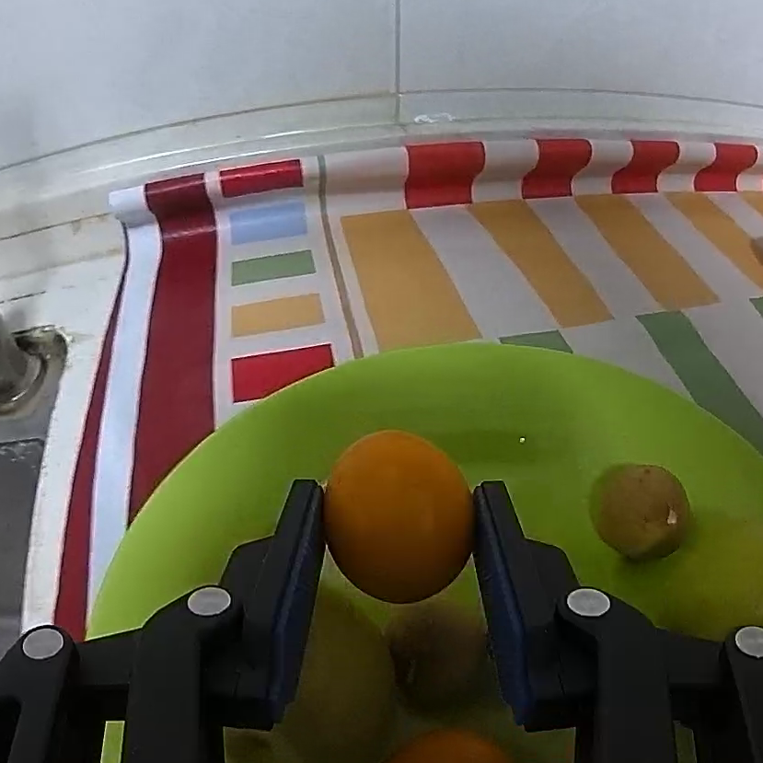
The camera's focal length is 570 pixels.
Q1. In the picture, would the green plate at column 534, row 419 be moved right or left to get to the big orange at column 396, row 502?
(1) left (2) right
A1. 1

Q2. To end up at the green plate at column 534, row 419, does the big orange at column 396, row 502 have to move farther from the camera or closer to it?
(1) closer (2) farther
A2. 2

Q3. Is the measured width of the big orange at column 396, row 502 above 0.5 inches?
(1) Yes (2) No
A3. 1

